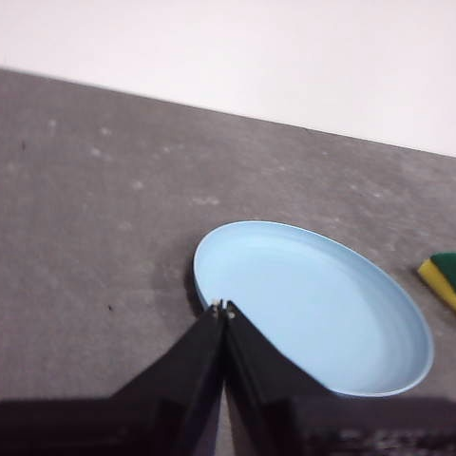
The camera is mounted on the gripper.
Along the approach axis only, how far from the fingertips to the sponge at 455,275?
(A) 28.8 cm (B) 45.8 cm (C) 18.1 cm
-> (A)
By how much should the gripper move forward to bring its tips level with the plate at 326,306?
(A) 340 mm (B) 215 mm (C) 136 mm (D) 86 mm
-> (B)
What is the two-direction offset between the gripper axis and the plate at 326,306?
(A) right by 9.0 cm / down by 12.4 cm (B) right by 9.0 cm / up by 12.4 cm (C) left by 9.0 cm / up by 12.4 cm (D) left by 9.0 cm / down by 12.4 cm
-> (A)
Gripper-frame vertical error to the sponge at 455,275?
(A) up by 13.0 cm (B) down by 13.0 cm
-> (B)
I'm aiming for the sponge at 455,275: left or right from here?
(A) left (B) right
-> (B)
